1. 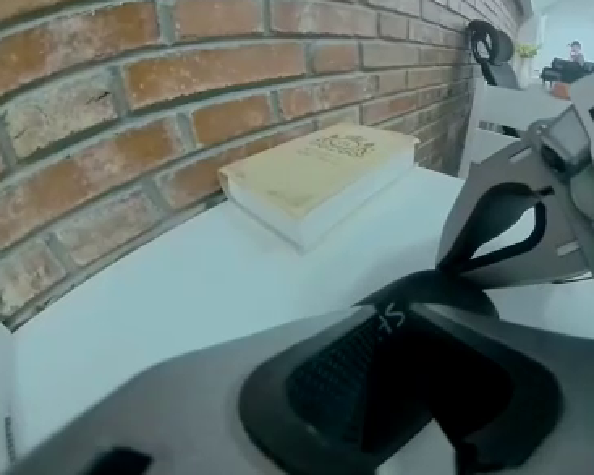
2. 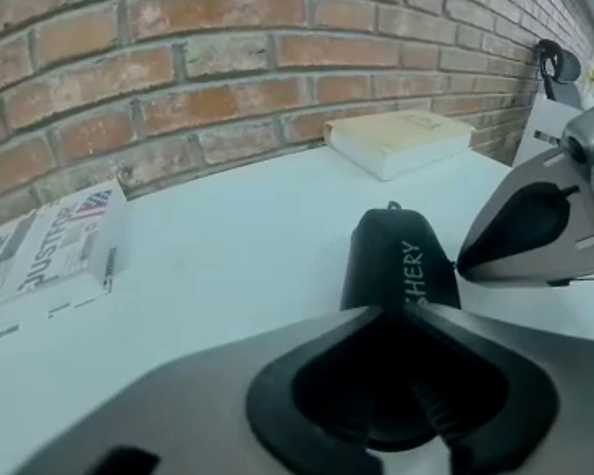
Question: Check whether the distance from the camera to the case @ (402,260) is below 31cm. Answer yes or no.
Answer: yes

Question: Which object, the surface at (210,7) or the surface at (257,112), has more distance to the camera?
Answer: the surface at (257,112)

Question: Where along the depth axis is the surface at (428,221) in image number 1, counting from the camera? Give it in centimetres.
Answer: roughly 23.1cm

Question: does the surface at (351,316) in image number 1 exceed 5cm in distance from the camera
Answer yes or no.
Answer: yes

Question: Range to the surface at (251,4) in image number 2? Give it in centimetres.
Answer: roughly 24.0cm

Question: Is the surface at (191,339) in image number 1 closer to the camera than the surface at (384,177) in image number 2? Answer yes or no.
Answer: yes

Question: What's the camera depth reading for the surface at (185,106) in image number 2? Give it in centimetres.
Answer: roughly 29.8cm

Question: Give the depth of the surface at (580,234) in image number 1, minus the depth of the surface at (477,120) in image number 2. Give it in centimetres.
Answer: -46.4cm

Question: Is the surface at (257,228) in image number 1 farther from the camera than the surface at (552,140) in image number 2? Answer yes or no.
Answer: no

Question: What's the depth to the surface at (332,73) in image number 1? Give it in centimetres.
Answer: roughly 33.7cm

